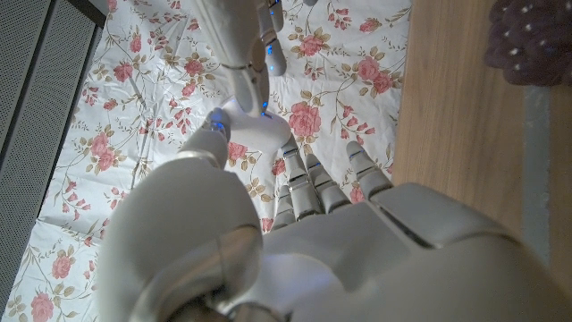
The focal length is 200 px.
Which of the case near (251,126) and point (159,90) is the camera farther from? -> Point (159,90)
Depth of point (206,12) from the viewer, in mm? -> Approx. 69 millimeters
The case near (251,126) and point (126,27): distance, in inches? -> Approx. 29 inches
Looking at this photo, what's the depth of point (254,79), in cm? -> Approx. 9 centimeters
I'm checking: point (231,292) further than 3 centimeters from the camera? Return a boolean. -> True
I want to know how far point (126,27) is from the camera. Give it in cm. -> Approx. 60 centimeters
